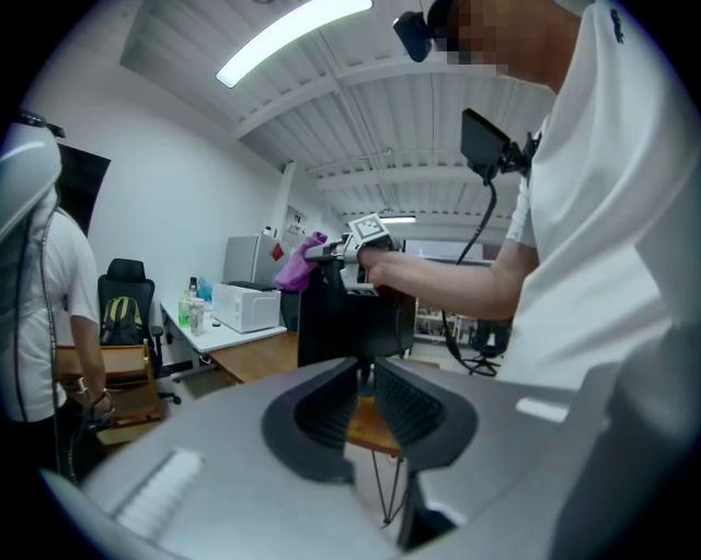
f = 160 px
- the point at (433, 314) vs the point at (295, 315) farther: the point at (433, 314)
- farther one between the point at (374, 200) and the point at (363, 265): the point at (374, 200)
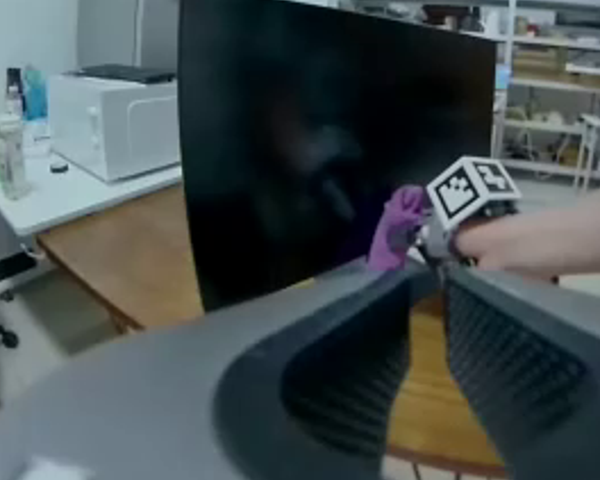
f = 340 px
- the point at (394, 7) vs the point at (317, 35) farther: the point at (394, 7)
- farther one between the point at (112, 180) and the point at (267, 205): the point at (112, 180)
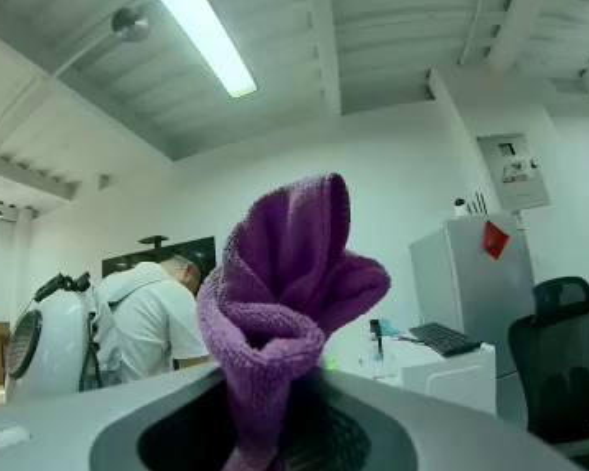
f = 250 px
- the point at (88, 56) vs the point at (204, 30) farther: the point at (88, 56)
- farther one between the point at (173, 48) and the point at (259, 111): the point at (259, 111)
